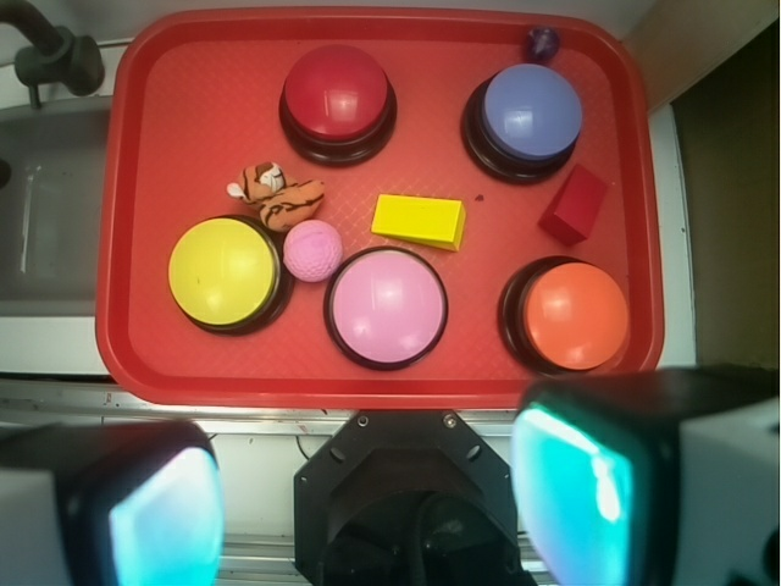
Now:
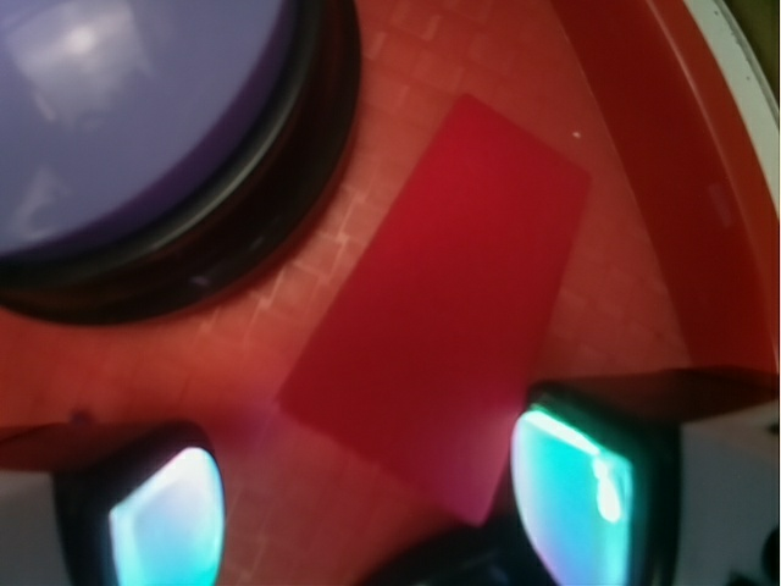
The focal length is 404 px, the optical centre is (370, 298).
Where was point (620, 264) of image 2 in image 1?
[615, 217]
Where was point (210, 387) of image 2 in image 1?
[511, 204]
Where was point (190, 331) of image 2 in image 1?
[511, 190]
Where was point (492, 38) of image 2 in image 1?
[601, 153]
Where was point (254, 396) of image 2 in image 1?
[520, 210]
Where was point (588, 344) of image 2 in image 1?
[601, 232]
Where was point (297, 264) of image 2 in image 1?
[540, 185]
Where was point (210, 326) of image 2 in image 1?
[516, 190]
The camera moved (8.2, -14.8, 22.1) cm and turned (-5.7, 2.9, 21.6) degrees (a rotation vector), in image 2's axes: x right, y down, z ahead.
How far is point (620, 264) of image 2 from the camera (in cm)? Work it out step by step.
Match in image 1: (615, 217)
Lens distortion: small
Corrected for the turn = (615, 217) rotated by (5.7, -2.9, -21.6) degrees = (542, 95)
Disparity in y = 95 − 264 = -169 px
Pixels from centre = 95 − 298 = -203 px
Depth = (focal length × move down − pixels from centre × move ahead) ÷ disparity = (404 × (-14.8) − (-203) × 22.1) ÷ (-169) = (-5979.2 − (-4486.3)) ÷ (-169) = -1492.9 ÷ (-169) = 8.8 cm
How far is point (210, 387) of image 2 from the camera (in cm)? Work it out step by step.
Match in image 1: (511, 204)
Lens distortion: small
Corrected for the turn = (511, 204) rotated by (5.7, -2.9, -21.6) degrees = (441, 120)
Disparity in y = 120 − 387 = -267 px
Pixels from centre = 120 − 298 = -178 px
Depth = (focal length × move down − pixels from centre × move ahead) ÷ disparity = (404 × (-14.8) − (-178) × 22.1) ÷ (-267) = (-5979.2 − (-3933.8)) ÷ (-267) = -2045.4 ÷ (-267) = 7.7 cm
